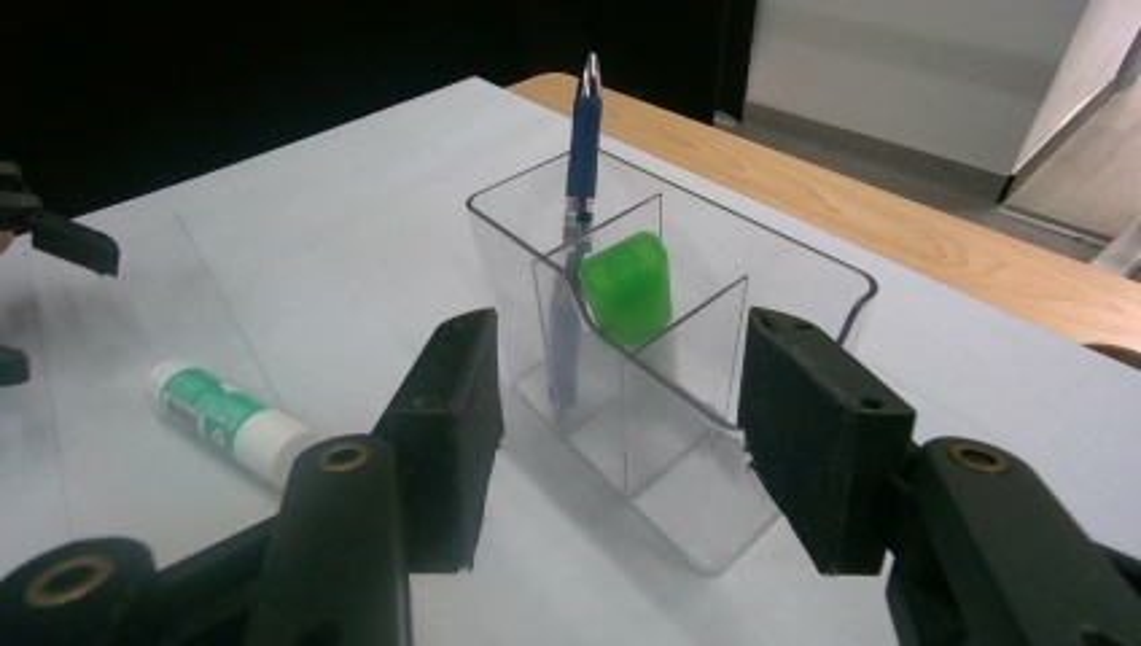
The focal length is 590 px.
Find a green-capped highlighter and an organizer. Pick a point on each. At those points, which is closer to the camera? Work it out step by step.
Green-capped highlighter: at (622, 275), depth ≈ 15.4 cm
Organizer: at (636, 402), depth ≈ 17.8 cm
Compare the depths: 15.4 < 17.8
Closer to the camera: green-capped highlighter
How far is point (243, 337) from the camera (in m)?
0.32
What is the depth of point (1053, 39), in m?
1.20
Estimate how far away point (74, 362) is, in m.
0.32
